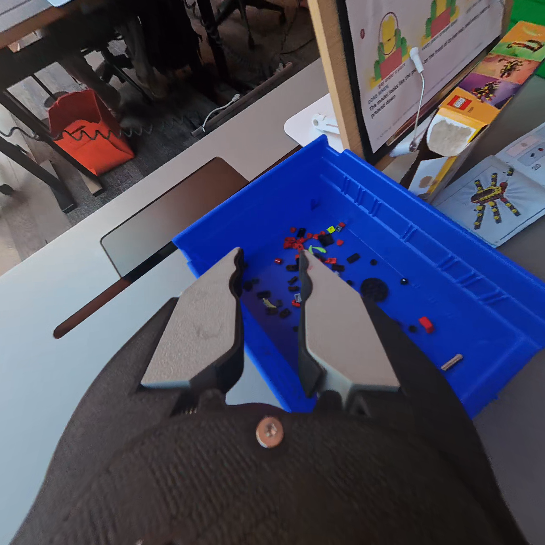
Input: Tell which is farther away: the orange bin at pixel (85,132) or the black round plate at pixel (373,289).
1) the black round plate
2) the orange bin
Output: 2
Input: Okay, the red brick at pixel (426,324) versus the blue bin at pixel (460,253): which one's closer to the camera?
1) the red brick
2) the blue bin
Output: 2
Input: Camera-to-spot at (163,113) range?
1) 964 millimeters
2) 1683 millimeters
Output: 2
